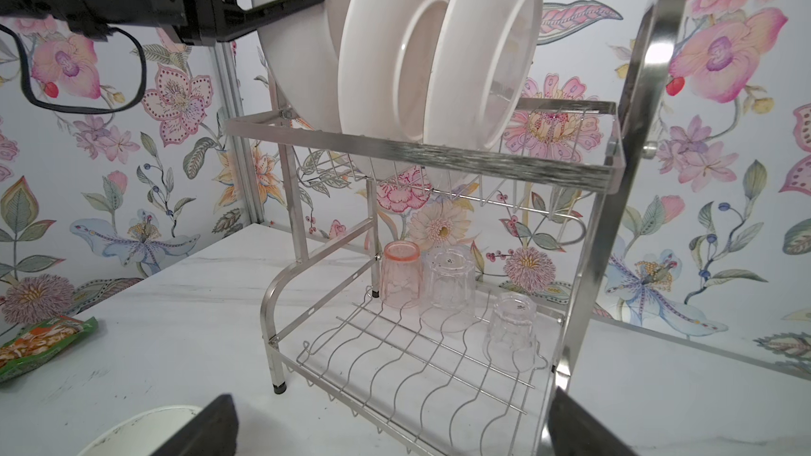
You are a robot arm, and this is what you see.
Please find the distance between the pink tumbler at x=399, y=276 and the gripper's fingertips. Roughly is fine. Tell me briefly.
The pink tumbler at x=399, y=276 is located 38 cm from the end effector's fingertips.

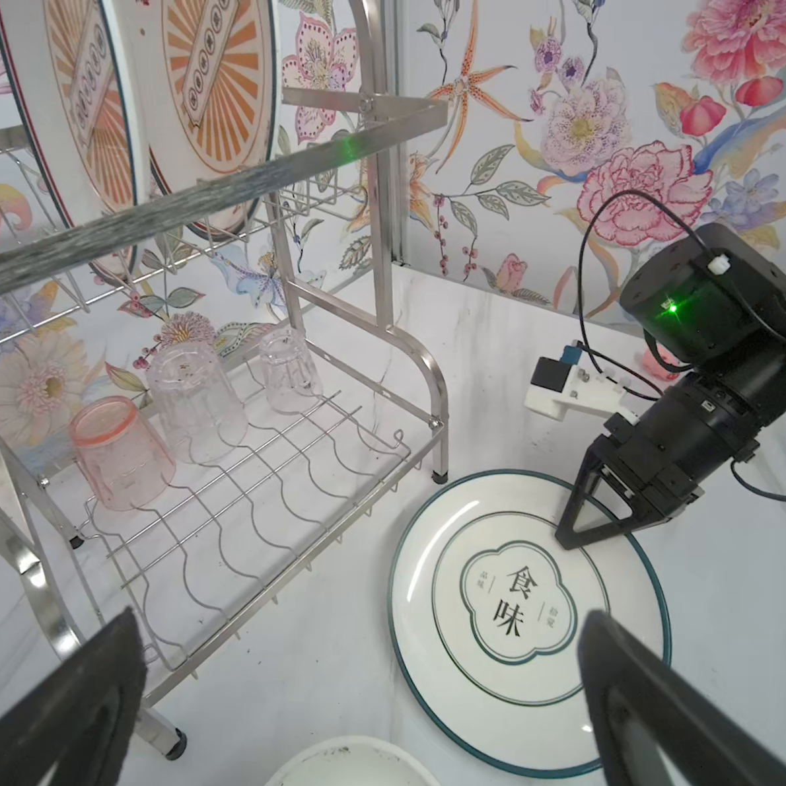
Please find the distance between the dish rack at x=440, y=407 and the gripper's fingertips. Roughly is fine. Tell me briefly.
The dish rack at x=440, y=407 is located 33 cm from the end effector's fingertips.

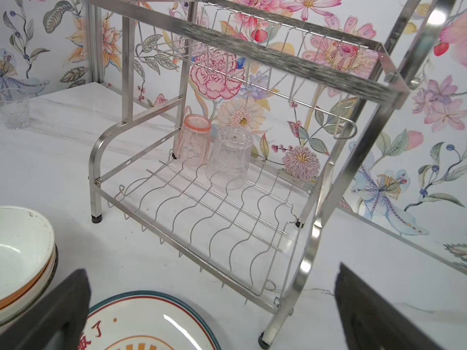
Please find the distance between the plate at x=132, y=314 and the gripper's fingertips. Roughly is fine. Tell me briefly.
The plate at x=132, y=314 is located 28 cm from the end effector's fingertips.

